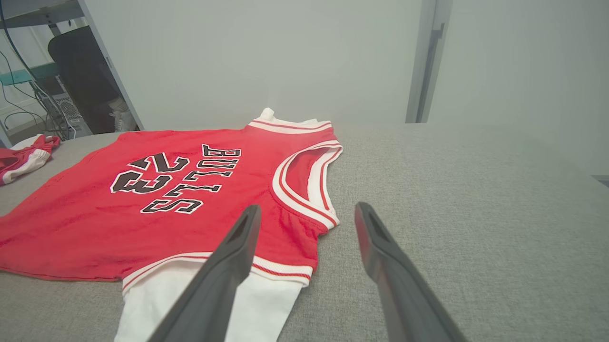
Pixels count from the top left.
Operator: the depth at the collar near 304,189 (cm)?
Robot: 25.9 cm
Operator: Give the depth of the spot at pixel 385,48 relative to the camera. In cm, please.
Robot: 61.3 cm
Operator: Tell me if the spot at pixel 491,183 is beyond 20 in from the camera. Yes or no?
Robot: No
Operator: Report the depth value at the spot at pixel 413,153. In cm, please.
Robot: 32.9 cm
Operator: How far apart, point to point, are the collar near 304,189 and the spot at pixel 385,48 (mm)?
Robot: 537 mm
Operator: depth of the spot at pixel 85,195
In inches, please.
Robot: 11.5 in
